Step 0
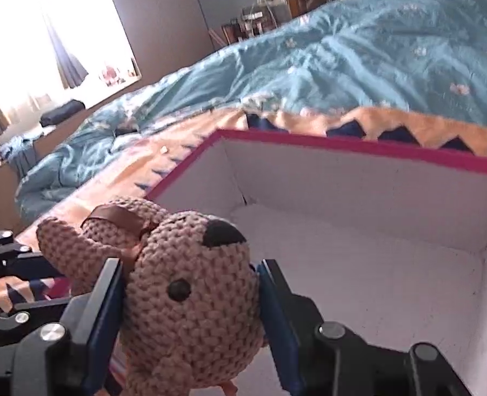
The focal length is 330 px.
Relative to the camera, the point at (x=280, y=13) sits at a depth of 2160 millimetres.
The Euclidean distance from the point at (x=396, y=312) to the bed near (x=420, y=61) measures 954 millimetres.
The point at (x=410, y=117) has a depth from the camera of 430 millimetres.
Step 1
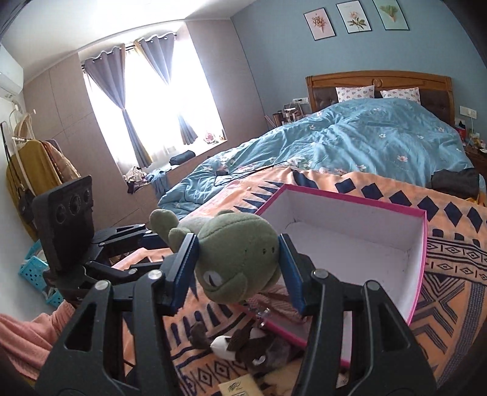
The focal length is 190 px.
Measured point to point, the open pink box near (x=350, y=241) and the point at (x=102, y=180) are 2159 millimetres apart.
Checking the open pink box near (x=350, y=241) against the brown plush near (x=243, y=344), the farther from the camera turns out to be the open pink box.
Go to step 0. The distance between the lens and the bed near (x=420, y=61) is 903 millimetres.
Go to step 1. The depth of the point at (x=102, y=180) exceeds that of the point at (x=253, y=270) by 1560 millimetres.
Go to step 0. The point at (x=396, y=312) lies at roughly 245 millimetres from the camera.
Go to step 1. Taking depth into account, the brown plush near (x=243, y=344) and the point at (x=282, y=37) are 2738 millimetres apart.
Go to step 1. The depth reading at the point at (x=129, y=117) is 1930 millimetres.
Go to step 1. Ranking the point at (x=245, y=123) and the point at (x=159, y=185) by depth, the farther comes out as the point at (x=245, y=123).
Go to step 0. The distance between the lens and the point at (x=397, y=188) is 265 millimetres.
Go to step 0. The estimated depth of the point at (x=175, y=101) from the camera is 1097 millimetres.
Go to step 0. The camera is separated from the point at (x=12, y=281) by 390 millimetres.
